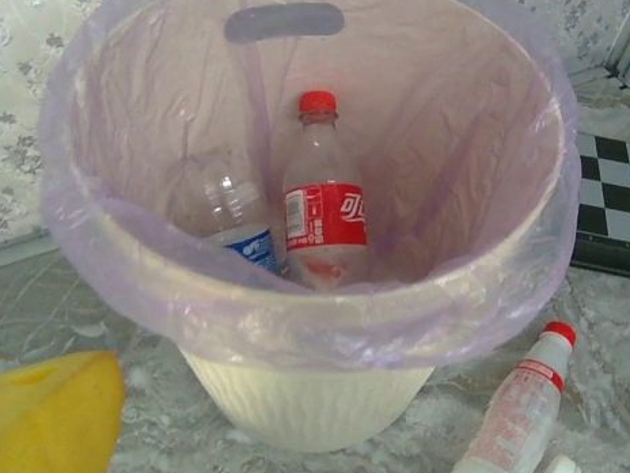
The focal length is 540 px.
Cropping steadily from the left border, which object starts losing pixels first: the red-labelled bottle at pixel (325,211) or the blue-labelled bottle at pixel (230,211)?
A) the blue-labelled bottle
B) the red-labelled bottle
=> A
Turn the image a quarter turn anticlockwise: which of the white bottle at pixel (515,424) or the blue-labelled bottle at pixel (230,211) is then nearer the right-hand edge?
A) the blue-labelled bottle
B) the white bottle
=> B
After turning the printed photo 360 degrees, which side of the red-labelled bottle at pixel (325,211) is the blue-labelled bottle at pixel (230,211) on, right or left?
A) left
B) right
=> A
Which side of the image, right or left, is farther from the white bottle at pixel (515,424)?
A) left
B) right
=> A
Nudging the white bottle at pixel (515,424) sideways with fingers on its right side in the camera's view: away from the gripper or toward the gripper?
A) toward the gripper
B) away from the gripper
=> A
